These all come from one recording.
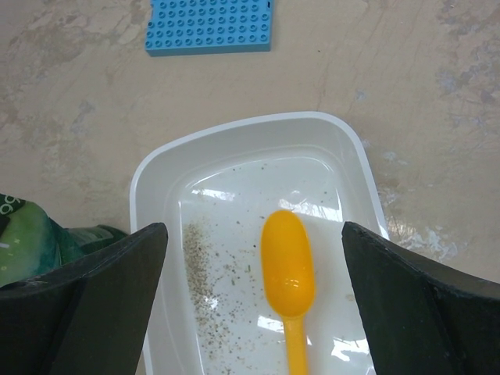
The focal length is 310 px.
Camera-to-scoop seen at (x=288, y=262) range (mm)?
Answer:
342 mm
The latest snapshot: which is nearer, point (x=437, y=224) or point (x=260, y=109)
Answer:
Point (x=437, y=224)
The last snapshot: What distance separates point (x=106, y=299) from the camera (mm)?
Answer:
91 mm
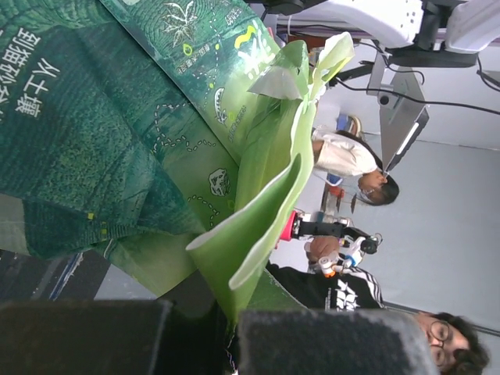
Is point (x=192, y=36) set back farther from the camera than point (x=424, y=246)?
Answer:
No
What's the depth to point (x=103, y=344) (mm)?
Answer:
31 mm
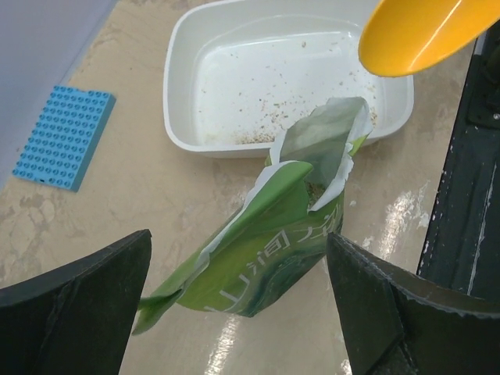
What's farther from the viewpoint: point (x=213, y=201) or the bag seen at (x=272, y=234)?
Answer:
Point (x=213, y=201)
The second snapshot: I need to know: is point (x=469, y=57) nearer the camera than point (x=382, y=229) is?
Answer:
Yes
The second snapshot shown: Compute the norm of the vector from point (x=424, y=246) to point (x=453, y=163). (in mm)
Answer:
867 mm
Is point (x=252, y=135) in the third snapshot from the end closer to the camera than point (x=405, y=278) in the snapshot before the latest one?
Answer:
Yes
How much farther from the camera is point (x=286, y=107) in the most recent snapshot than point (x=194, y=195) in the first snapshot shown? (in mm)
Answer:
83 mm
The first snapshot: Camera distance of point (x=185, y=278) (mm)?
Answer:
418 mm
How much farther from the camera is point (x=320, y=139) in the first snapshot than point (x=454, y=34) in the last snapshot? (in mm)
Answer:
244 mm
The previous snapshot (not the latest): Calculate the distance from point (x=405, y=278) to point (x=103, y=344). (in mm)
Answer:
2852 mm
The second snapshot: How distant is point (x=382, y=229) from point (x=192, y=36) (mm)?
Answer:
2759 mm
